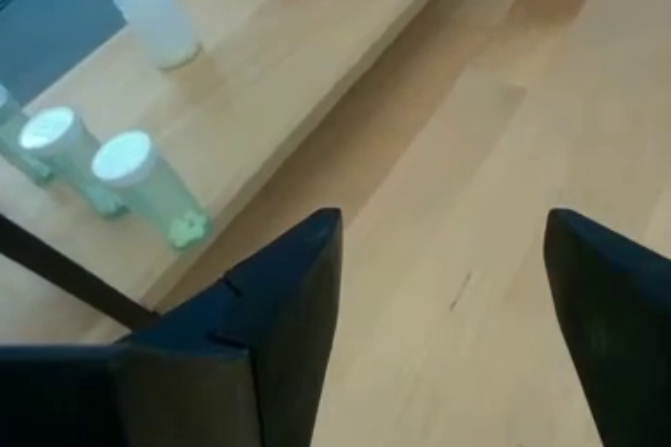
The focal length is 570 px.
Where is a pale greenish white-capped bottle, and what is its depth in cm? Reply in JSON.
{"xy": [55, 138], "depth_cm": 26.1}
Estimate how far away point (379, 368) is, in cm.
26.7
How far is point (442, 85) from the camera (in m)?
0.38
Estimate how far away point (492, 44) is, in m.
0.40
